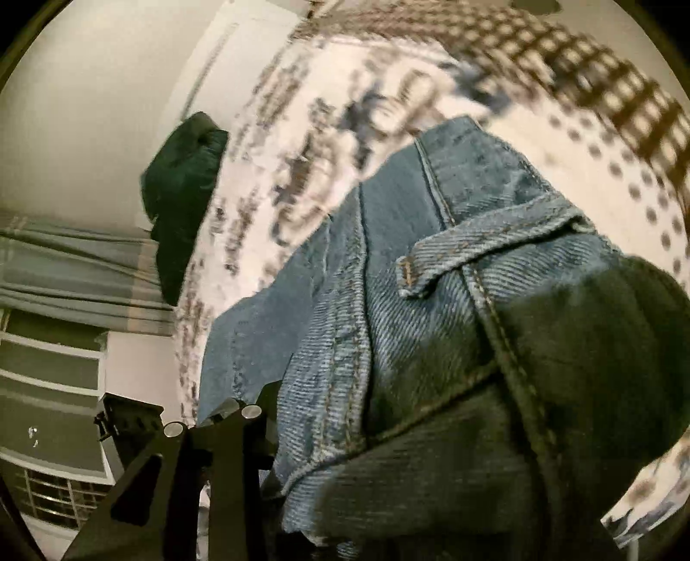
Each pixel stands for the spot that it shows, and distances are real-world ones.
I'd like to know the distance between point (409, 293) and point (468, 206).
0.05 metres

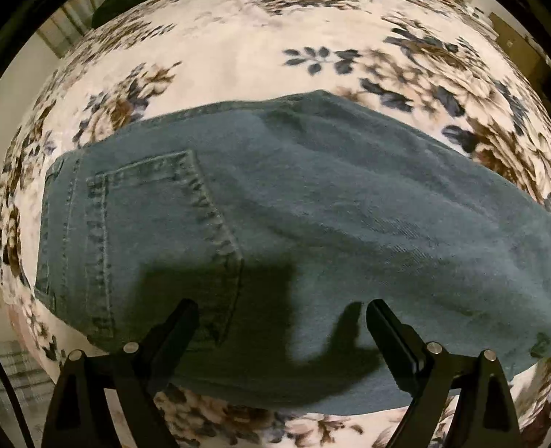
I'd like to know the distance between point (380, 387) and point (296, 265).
0.10 metres

